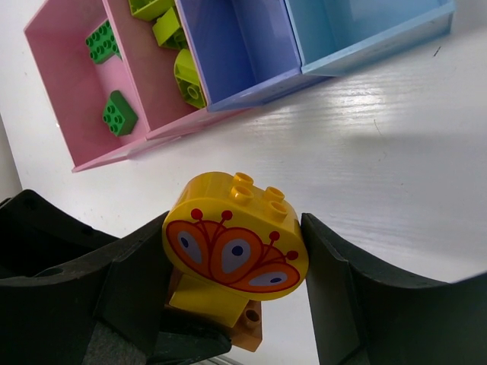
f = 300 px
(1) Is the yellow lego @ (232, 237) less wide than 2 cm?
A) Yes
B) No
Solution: B) No
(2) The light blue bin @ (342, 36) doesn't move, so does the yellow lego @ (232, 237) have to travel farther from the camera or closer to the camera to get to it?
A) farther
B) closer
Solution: A) farther
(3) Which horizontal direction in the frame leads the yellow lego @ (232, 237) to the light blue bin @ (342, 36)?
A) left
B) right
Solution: B) right
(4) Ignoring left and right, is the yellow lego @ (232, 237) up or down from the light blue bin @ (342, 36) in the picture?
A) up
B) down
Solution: B) down
